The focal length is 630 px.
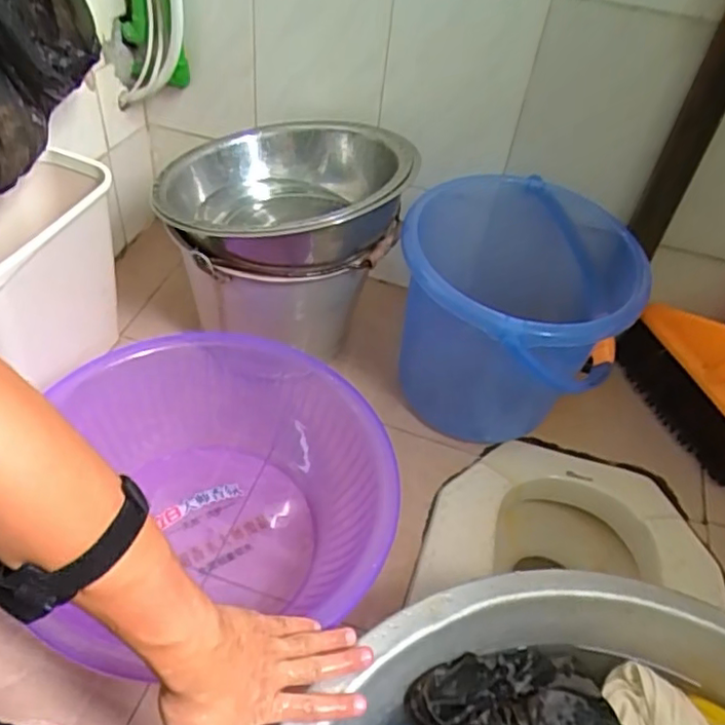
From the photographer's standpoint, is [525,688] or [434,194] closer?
[525,688]

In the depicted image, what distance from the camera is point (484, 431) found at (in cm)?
92.5

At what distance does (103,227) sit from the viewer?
2.750ft

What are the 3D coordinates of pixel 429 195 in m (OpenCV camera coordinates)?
(0.094, -0.233, 0.885)

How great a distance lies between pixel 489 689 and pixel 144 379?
546 millimetres

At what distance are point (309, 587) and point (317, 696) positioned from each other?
0.777ft

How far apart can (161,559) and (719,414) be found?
0.826 meters

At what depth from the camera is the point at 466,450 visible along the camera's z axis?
0.929 metres

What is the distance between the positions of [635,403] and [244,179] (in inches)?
27.70

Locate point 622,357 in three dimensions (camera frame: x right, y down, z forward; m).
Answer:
(0.421, -0.007, 1.025)

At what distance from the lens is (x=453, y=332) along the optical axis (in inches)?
32.61

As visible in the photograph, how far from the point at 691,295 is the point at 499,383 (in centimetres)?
34.5

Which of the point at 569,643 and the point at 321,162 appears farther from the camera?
the point at 321,162

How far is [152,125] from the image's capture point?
1.060m

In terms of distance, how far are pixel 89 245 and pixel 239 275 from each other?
215mm

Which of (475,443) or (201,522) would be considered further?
(475,443)

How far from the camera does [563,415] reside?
1.078 meters

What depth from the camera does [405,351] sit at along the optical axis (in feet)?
3.025

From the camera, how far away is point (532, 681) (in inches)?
23.71

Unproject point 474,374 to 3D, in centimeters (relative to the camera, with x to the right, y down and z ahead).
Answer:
(15.4, 1.6, 87.0)

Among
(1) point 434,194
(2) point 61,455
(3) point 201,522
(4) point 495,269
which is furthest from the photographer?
(4) point 495,269

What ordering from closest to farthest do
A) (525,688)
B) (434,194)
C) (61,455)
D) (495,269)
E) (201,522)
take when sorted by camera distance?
(61,455) → (525,688) → (201,522) → (434,194) → (495,269)

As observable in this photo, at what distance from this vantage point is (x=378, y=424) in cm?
77.1
